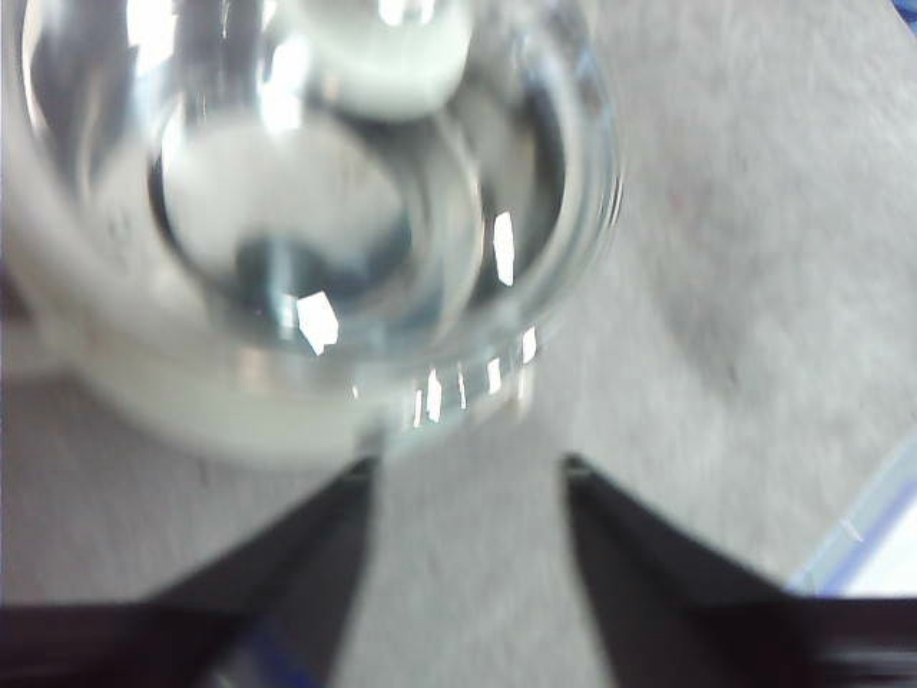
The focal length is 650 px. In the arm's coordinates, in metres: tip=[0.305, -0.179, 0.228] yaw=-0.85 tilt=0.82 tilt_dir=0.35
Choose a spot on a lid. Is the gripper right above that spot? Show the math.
Lid: pixel (308, 215)
Going straight down, the gripper lands at: (304, 572)
Offset right in the image ≈ -0.020 m
Offset up in the image ≈ 0.169 m
Image right, in the arm's axes = (cos(yaw), sin(yaw)) = (cos(-0.85), sin(-0.85)) = (0.660, -0.751)
Image up, in the arm's axes = (-sin(yaw), cos(yaw)) = (0.751, 0.660)
Move = offset right × image right + offset up × image up = -0.020 × (0.660, -0.751) + 0.169 × (0.751, 0.660) = (0.114, 0.127) m
Goal = tip + move = (0.305, -0.179) + (0.114, 0.127) = (0.419, -0.052) m
Distance to move = √(0.114² + 0.127²) = 0.171 m
Lined up (within 0.02 m)? 0.171 ≥ 0.02, so no
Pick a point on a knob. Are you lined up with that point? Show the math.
Knob: pixel (384, 59)
Going straight down, the gripper lands at: (304, 572)
Offset right in the image ≈ -0.014 m, ignoring height (the point only appears right of the landing spot because of the viewpoint)
Offset up in the image ≈ 0.144 m
Image right, in the arm's axes = (cos(yaw), sin(yaw)) = (cos(-0.85), sin(-0.85)) = (0.660, -0.751)
Image up, in the arm's axes = (-sin(yaw), cos(yaw)) = (0.751, 0.660)
Move = offset right × image right + offset up × image up = -0.014 × (0.660, -0.751) + 0.144 × (0.751, 0.660) = (0.099, 0.106) m
Goal = tip + move = (0.305, -0.179) + (0.099, 0.106) = (0.404, -0.073) m
Distance to move = √(0.099² + 0.106²) = 0.145 m
Lined up (within 0.02 m)? 0.145 ≥ 0.02, so no
